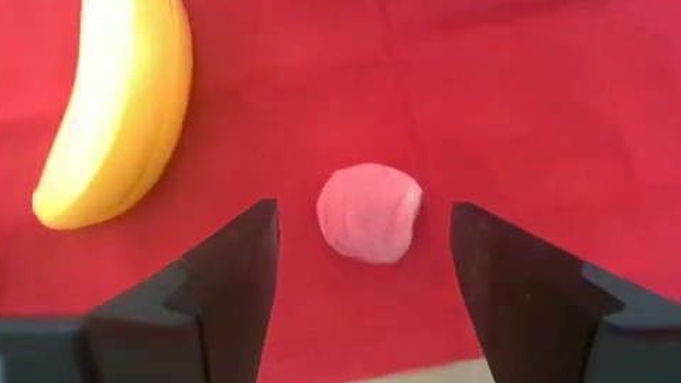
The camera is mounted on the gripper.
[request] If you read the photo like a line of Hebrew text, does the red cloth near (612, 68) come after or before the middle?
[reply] before
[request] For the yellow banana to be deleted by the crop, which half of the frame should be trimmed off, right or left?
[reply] left
